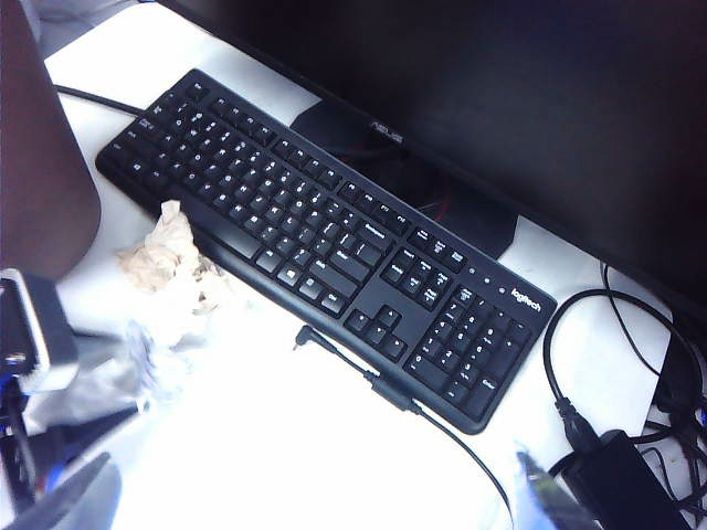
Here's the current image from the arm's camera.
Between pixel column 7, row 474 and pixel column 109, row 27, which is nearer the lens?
pixel column 7, row 474
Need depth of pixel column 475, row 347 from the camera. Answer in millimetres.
451
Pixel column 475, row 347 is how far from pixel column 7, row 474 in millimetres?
352
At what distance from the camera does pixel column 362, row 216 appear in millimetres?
493
